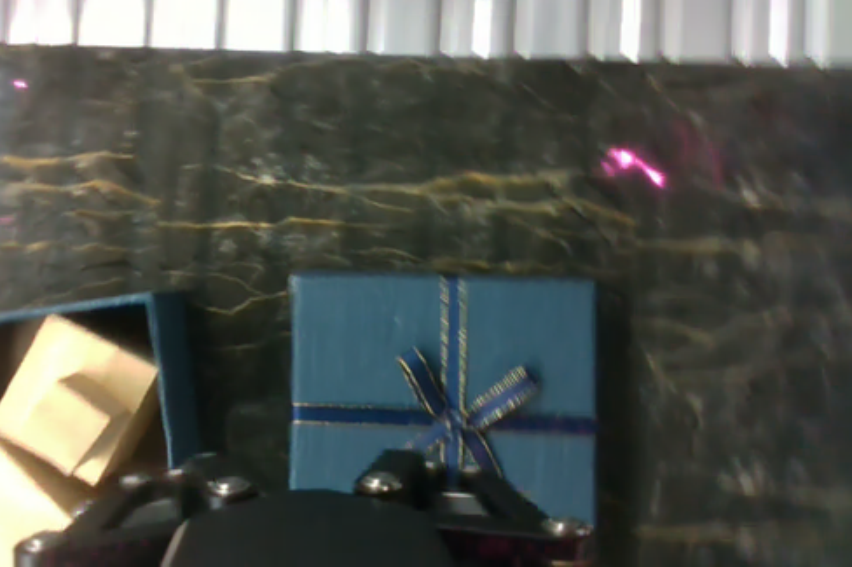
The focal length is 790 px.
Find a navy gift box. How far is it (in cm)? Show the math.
Position in the image: (444, 367)
Edges: (293, 394), (593, 400)
Span in pixels = √((593 − 293)² + (400 − 394)²) = 300 px
Actual span ≈ 14.6 cm
Distance from the camera = focal length × actual span / span in pixels = 790 × 14.6 / 300 = 38.4 cm
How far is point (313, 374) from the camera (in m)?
0.389
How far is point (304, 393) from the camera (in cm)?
38.8
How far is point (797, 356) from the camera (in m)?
0.413
